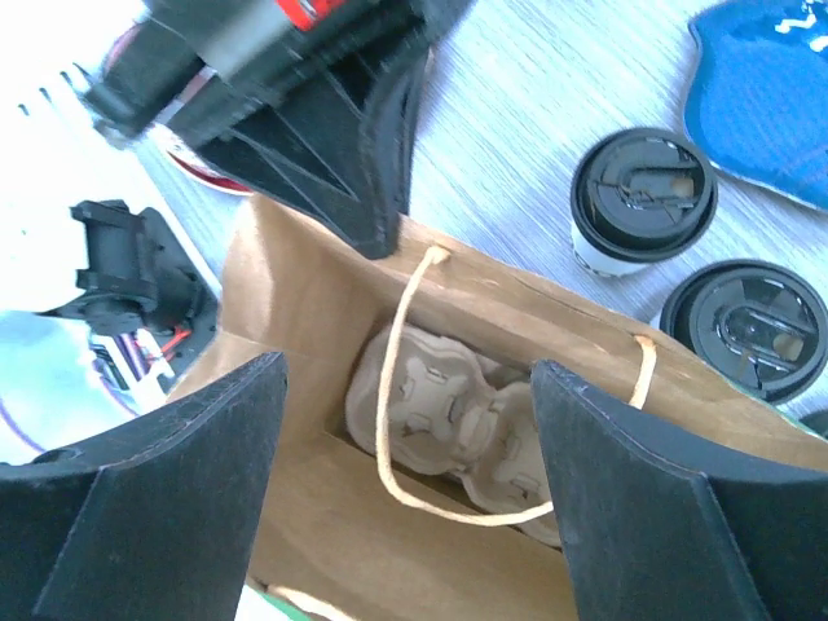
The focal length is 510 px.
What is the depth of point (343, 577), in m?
0.20
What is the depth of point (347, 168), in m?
0.15
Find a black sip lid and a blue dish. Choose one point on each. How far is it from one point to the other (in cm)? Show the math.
Black sip lid: at (644, 188), depth ≈ 31.0 cm
Blue dish: at (757, 96), depth ≈ 40.4 cm
Gap across the image ≈ 16.7 cm
Depth gap = 40.4 − 31.0 = 9.4 cm
Straight-line distance = √(gap across the image² + depth gap²) = √(16.7² + 9.4²) = 19.2 cm
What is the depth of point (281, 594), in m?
0.17
